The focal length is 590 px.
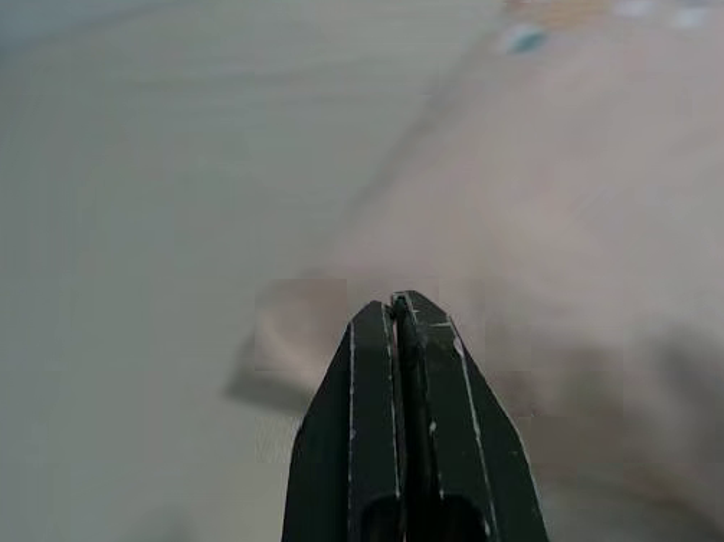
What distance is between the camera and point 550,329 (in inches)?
11.84

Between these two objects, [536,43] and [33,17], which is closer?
[536,43]

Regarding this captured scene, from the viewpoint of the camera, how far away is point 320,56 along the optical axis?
30.04 inches

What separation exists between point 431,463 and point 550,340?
246mm

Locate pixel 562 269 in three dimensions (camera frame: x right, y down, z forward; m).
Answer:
(0.103, -0.001, 0.307)

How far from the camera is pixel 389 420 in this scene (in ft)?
0.246

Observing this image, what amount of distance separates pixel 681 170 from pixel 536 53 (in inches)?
5.62

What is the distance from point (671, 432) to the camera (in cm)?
27.6

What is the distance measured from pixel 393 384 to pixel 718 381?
0.242 m

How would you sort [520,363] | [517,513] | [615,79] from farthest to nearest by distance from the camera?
[615,79]
[520,363]
[517,513]

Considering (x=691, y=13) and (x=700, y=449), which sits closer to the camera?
(x=700, y=449)

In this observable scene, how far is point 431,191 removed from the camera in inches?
14.24

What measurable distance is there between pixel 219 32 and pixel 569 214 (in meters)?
0.663

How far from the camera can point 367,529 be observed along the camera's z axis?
6.5 cm

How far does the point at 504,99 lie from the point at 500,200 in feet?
0.293

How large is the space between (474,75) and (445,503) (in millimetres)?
406

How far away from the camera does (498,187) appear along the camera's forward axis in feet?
1.121

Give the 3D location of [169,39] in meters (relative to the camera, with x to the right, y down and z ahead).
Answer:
(-0.274, -0.330, 0.826)

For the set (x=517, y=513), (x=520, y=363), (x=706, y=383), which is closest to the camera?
(x=517, y=513)

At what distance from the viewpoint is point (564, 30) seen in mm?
415

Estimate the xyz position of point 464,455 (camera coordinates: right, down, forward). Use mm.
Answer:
(12, 22, 70)

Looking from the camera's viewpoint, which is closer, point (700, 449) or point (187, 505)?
point (700, 449)

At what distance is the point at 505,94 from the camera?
390 millimetres
